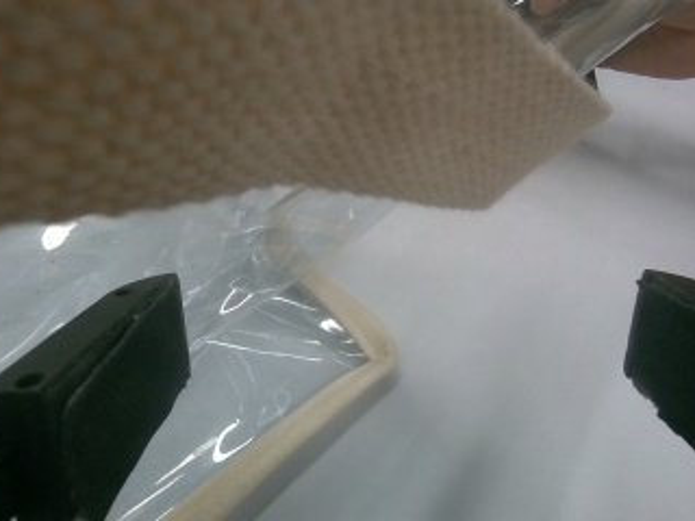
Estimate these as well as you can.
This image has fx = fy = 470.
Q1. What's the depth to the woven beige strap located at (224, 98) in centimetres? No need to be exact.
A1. The camera is separated from the woven beige strap located at (224, 98) by 4 cm.

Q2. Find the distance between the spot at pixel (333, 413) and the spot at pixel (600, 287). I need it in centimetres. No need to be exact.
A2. The segment joining the spot at pixel (333, 413) and the spot at pixel (600, 287) has a length of 15 cm.

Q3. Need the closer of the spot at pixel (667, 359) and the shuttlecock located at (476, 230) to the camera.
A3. I'd need a view that shows the shuttlecock, and this one doesn't.

